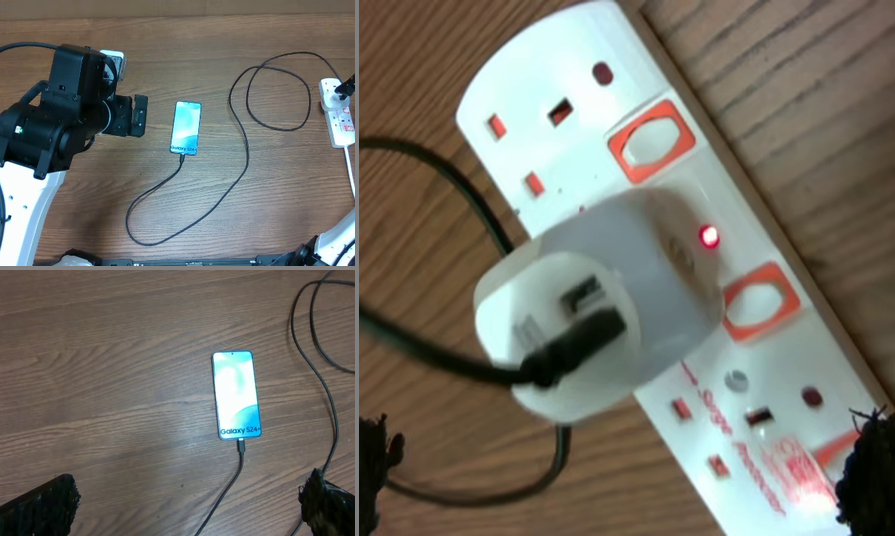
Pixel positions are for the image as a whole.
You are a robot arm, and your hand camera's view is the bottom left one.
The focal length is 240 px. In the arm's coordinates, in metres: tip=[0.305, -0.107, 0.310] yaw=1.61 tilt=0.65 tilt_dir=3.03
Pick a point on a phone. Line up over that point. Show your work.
Phone: pixel (236, 395)
Where the gripper would land: (171, 456)
Gap right in the image: about 0.111 m
Gap up in the image: about 0.108 m
Image right, in the arm's axes = (cos(yaw), sin(yaw)) = (cos(1.61), sin(1.61)) = (-0.039, 0.999)
Image up, in the arm's axes = (-sin(yaw), cos(yaw)) = (-0.999, -0.039)
Move = gap right * image right + gap up * image up = 0.111 * (-0.039, 0.999) + 0.108 * (-0.999, -0.039) = (-0.112, 0.107) m
Goal = tip + move = (0.305, -0.107) + (-0.112, 0.107) = (0.193, 0.000) m
Length of the move = sqrt((-0.112)^2 + 0.107^2) = 0.155 m
Lined up before moving (within 0.02 m)? 0.155 >= 0.02, so no
